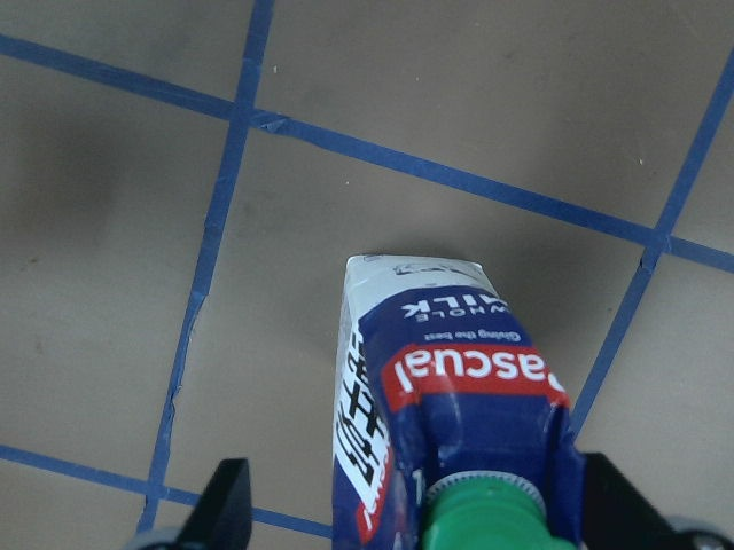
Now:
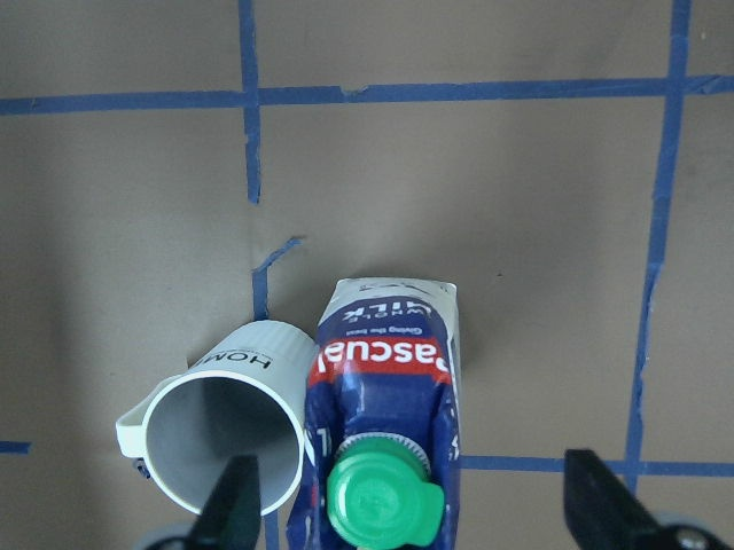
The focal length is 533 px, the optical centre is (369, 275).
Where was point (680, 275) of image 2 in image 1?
[223, 311]
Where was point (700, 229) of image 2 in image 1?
[248, 270]
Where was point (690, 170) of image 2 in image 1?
[246, 207]
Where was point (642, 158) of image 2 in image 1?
[198, 180]
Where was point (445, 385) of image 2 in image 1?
moved
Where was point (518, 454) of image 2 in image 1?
[40, 451]
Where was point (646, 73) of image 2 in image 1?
[212, 91]
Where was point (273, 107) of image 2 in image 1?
out of view
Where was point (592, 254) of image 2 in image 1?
[135, 266]
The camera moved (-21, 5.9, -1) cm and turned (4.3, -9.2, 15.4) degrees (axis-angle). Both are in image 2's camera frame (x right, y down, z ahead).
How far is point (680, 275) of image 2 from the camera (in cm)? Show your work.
In image 1: (223, 311)
Lens distortion: small
With the camera's turn undone = (223, 311) rotated by (-4.3, 9.2, -15.4) degrees = (330, 375)
Disparity in x = 330 - 680 = -350 px
Pixels from centre = 330 - 369 = -39 px
Depth = (focal length × move right - pixels from centre × move ahead) / disparity = (533 × (-21) - (-39) × (-1)) / (-350) = (-11193 - 39) / (-350) = -11232 / (-350) = 32.1 cm
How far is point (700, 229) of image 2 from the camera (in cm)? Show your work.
In image 1: (248, 270)
Lens distortion: small
With the camera's turn undone = (248, 270) rotated by (-4.3, 9.2, -15.4) degrees = (343, 330)
Disparity in x = 343 - 700 = -357 px
Pixels from centre = 343 - 369 = -26 px
Depth = (focal length × move right - pixels from centre × move ahead) / disparity = (533 × (-21) - (-26) × (-1)) / (-357) = (-11193 - 26) / (-357) = -11219 / (-357) = 31.4 cm
